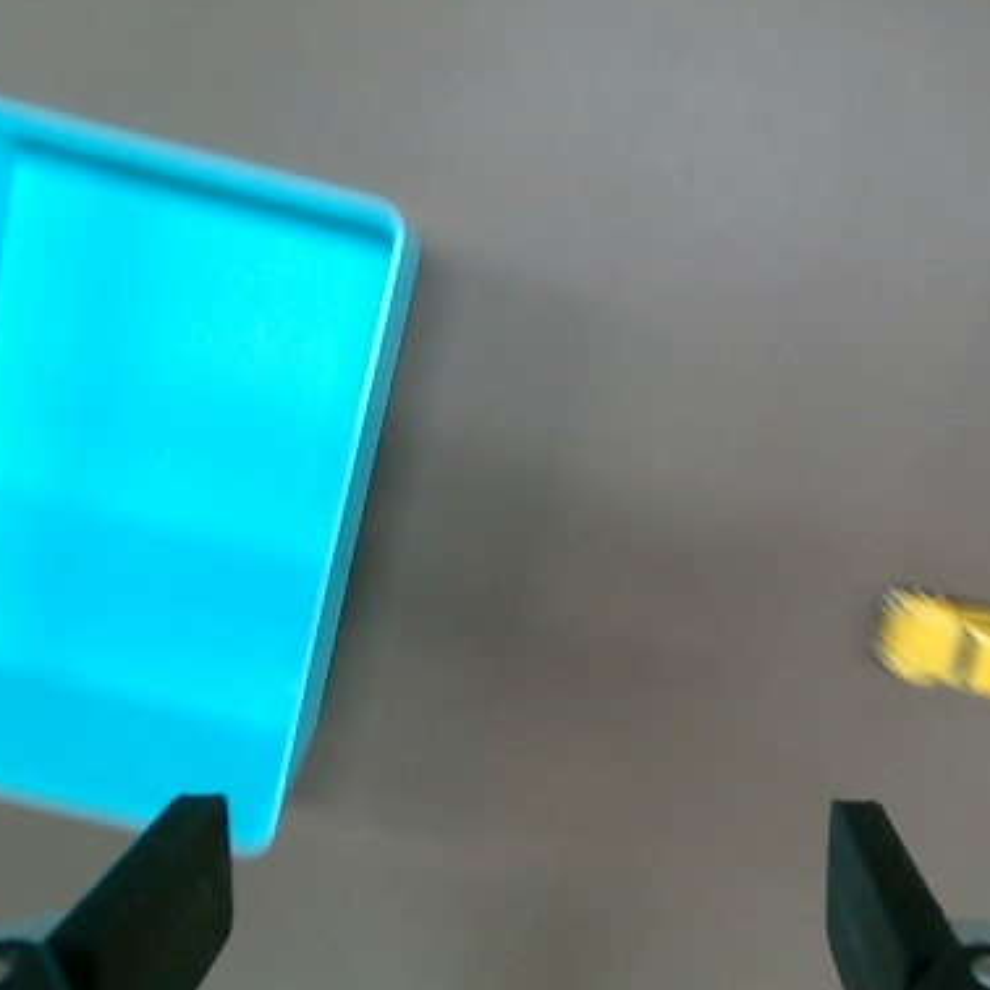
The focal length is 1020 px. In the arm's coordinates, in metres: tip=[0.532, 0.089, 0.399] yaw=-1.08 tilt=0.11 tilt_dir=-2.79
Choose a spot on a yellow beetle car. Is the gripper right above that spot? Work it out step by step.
Yellow beetle car: at (975, 648)
Spot straight below the gripper: (589, 404)
Gap right in the picture ≈ 0.204 m
Gap up in the picture ≈ -0.127 m
Picture right, in the arm's axes = (cos(yaw), sin(yaw)) = (cos(-1.08), sin(-1.08)) = (0.471, -0.882)
Picture up, in the arm's axes = (-sin(yaw), cos(yaw)) = (0.882, 0.471)
Move = gap right × picture right + gap up × picture up = 0.204 × (0.471, -0.882) + (-0.127) × (0.882, 0.471) = (-0.016, -0.240) m
Target = tip + move = (0.532, 0.089) + (-0.016, -0.240) = (0.516, -0.151) m
Distance to move = √((-0.016)² + (-0.240)²) = 0.241 m
Lined up (within 0.02 m)? 0.241 ≥ 0.02, so no
